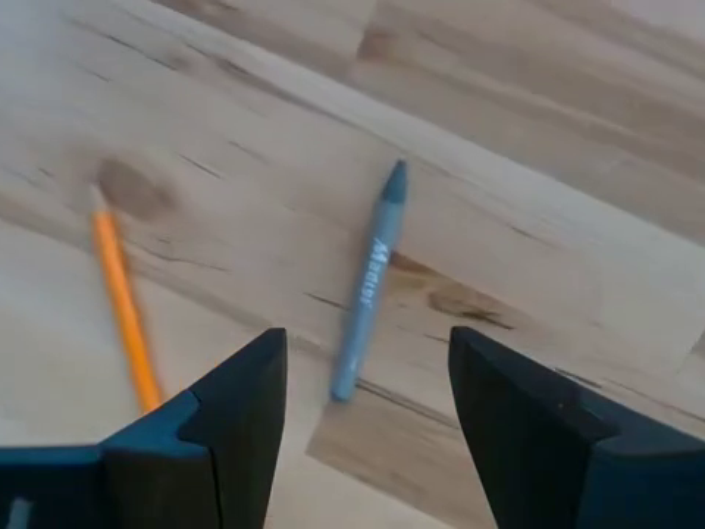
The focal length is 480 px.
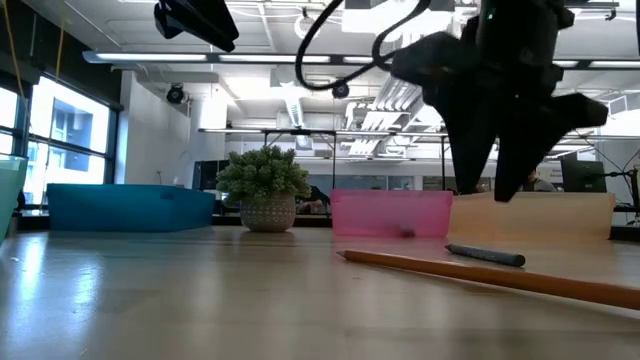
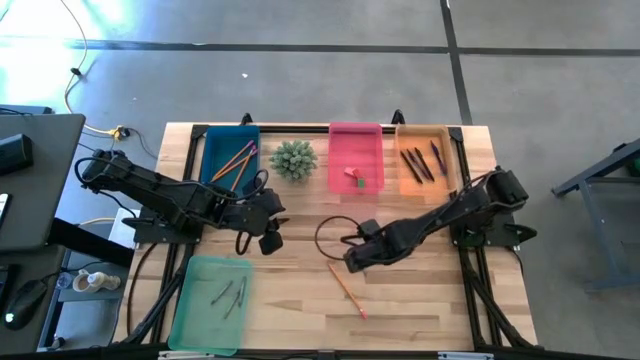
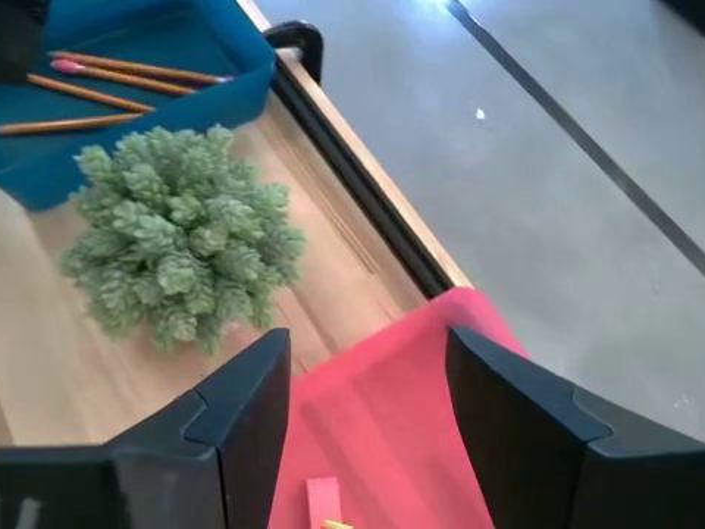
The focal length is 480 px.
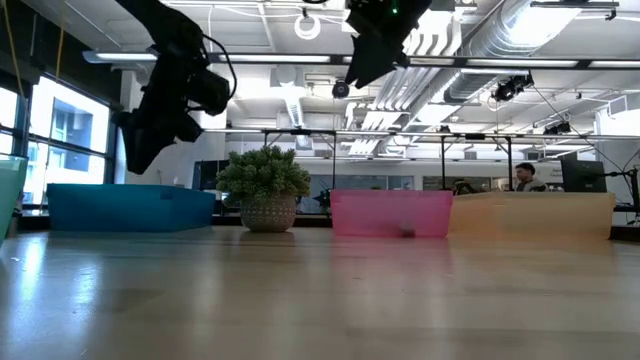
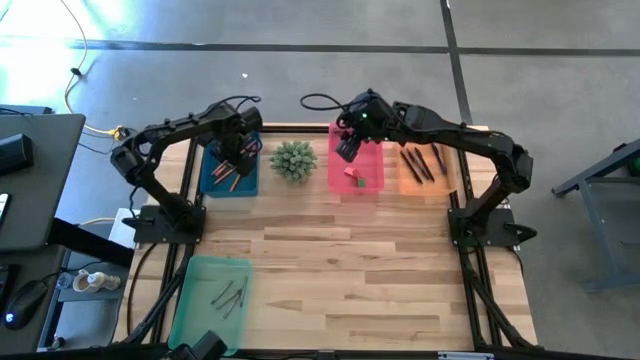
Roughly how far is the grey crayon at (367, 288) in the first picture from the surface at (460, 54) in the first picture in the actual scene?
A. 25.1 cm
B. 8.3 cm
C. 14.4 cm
B.
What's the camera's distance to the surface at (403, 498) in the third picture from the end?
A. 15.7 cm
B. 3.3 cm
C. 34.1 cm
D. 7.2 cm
C.
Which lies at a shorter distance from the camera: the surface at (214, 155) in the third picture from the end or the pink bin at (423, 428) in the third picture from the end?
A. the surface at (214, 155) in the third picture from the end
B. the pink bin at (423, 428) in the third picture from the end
A.
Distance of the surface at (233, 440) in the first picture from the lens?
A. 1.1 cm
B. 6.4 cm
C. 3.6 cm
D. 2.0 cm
B.
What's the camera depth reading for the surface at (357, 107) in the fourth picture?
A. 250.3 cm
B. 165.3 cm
B.
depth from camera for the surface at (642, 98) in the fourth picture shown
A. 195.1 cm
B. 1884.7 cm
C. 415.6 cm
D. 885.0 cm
A.
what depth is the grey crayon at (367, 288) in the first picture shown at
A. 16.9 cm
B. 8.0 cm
A.
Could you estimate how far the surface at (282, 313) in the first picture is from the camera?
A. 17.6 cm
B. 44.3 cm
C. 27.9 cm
A.
